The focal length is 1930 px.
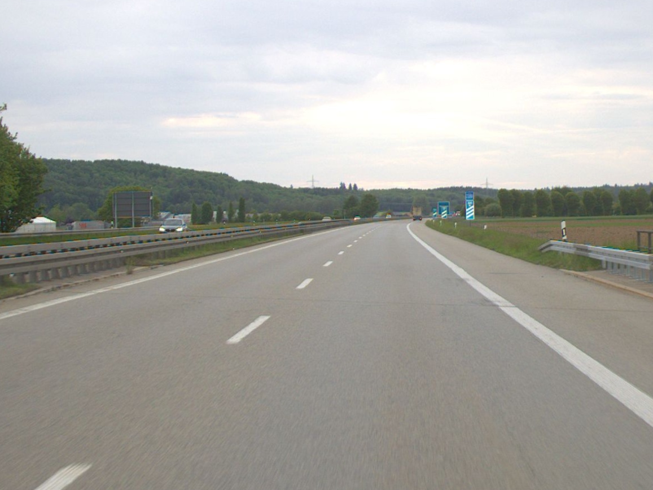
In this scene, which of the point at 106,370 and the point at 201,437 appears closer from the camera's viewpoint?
the point at 201,437

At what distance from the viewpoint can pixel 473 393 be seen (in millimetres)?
16859

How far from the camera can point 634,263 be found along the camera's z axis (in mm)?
48732

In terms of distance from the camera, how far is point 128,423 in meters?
14.4

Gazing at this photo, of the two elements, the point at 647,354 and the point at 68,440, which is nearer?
the point at 68,440

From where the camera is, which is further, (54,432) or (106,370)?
(106,370)

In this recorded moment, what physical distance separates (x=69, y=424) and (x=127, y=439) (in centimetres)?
110

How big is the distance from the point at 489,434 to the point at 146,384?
486 cm

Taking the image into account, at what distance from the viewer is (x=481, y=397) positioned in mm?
16549

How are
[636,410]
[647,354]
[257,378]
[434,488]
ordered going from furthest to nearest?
[647,354] → [257,378] → [636,410] → [434,488]

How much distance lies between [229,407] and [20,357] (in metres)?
6.05

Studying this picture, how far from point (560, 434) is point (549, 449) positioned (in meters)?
0.95

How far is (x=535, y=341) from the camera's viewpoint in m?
24.1

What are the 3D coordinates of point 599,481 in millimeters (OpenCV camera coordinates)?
(1597, 1377, 11285)

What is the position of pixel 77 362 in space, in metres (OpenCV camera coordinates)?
(-2.56, 1.21, 20.09)

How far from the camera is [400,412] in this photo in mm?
15243

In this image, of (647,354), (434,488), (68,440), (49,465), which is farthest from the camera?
(647,354)

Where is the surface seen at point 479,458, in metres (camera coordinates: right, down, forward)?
(0.97, 1.35, 12.28)

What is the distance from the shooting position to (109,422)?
14.4 m

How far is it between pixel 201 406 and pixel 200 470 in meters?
3.98

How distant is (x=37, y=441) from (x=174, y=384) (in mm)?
4547

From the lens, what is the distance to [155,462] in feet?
39.7

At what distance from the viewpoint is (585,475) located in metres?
11.6
